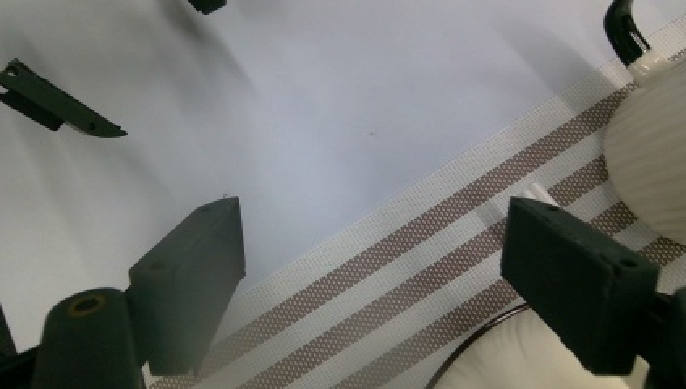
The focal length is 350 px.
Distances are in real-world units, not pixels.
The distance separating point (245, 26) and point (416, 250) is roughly 160 millimeters.
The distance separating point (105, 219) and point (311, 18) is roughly 160 millimeters.
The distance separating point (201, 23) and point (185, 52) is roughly 21 millimeters.
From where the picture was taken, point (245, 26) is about 206 millimeters away.
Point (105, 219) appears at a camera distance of 190 millimeters.
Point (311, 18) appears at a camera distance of 203 millimeters.
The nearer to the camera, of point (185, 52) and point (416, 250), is point (416, 250).
